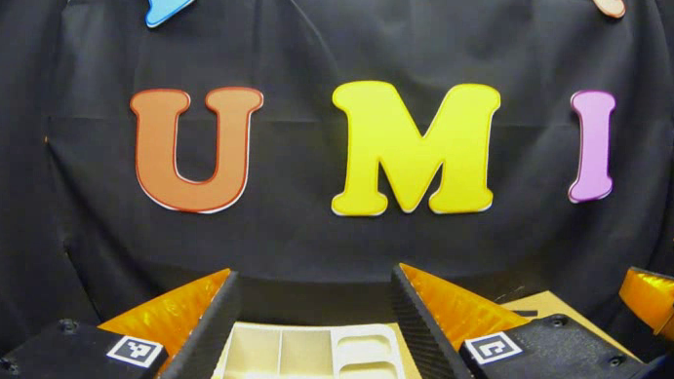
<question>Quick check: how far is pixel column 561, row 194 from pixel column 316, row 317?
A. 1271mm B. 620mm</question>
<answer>B</answer>
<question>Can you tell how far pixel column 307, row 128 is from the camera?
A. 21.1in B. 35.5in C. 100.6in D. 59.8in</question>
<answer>A</answer>
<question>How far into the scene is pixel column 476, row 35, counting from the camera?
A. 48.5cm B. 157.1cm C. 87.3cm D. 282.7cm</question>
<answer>A</answer>
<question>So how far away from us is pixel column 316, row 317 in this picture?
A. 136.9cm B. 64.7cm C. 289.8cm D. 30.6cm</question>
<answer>B</answer>
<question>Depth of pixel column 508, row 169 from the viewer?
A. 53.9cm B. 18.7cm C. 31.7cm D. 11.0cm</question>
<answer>A</answer>
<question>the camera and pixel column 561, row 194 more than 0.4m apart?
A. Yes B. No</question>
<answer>A</answer>
